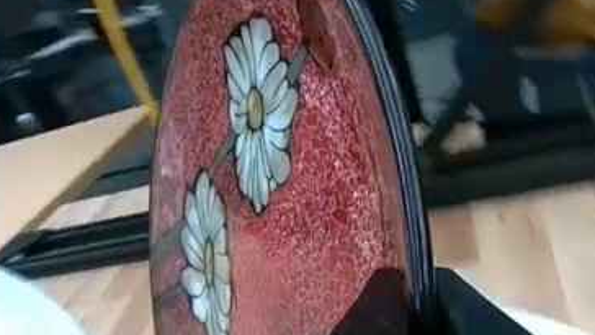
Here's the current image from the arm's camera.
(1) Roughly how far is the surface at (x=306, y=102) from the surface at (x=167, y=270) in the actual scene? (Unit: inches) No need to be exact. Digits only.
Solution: 4
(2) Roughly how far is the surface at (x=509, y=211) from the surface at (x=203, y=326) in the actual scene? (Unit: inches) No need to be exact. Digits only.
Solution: 13
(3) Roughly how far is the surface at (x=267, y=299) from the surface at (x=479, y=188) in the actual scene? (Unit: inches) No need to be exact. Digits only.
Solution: 14
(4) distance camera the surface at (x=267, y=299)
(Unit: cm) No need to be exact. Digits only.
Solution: 16
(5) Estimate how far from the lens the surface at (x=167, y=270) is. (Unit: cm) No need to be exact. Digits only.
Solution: 22
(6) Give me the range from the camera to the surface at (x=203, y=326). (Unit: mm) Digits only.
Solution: 193
